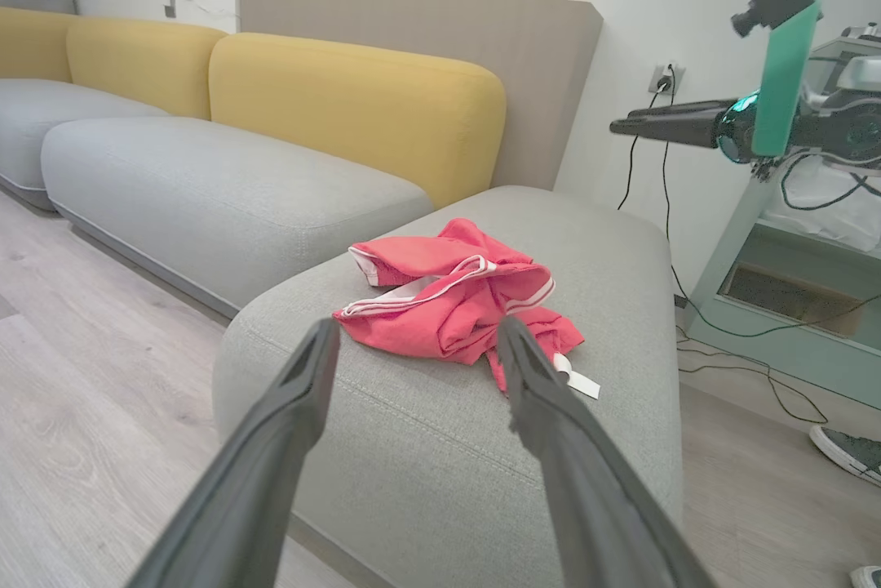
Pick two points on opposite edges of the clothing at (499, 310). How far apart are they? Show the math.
Physical size ≈ 28.9 cm
Endpoints: (357, 262), (583, 338)
Size in the image = √((583 - 357)² + (338 - 262)²) = 238 px
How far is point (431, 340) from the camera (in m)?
0.400
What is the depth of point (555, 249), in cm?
76.2
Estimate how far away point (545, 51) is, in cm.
116.2
